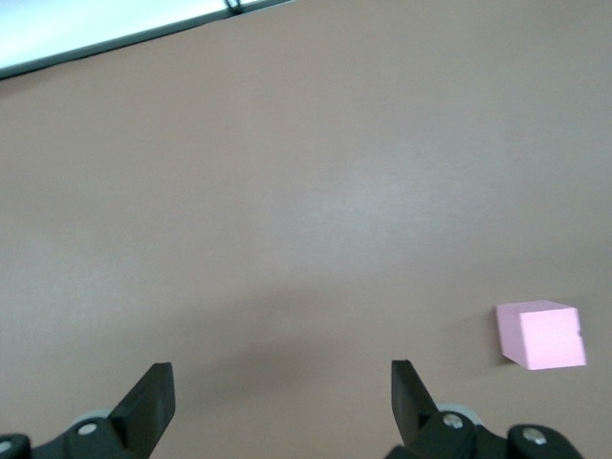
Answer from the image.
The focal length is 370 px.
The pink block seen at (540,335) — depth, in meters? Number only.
0.393
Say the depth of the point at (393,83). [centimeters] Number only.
47.1
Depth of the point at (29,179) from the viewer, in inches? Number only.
19.1
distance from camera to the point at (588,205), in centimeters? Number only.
45.4
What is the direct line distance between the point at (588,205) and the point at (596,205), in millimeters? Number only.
9
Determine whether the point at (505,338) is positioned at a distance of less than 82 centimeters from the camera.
Yes.
